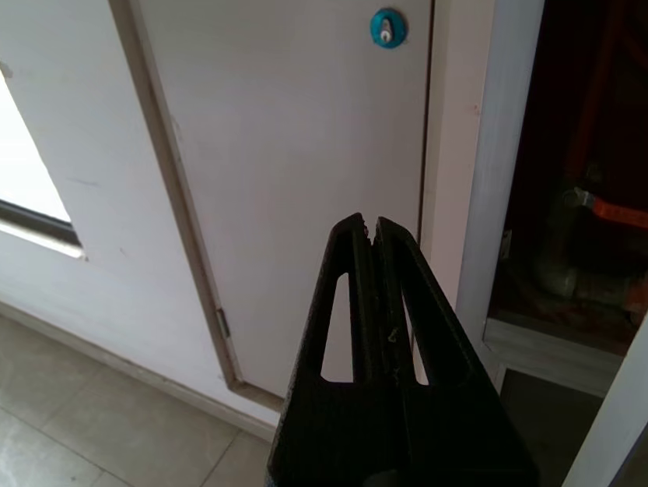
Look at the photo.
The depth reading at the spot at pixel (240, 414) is 1.548 m.
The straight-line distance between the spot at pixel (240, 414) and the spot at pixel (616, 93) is 1.351 m.
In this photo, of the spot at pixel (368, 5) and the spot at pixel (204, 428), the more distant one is the spot at pixel (204, 428).
